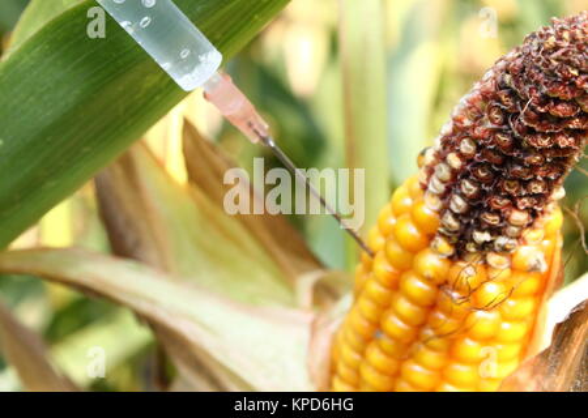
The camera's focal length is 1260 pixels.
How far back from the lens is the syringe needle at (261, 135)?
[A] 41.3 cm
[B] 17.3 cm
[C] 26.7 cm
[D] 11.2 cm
C

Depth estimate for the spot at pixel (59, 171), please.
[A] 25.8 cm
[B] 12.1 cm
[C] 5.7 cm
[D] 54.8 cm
A

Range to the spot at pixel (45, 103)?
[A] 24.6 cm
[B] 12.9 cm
A

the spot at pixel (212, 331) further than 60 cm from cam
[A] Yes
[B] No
B

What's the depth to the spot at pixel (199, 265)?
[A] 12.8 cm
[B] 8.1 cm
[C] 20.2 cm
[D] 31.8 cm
D

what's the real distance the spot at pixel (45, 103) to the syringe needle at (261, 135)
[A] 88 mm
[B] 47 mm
B

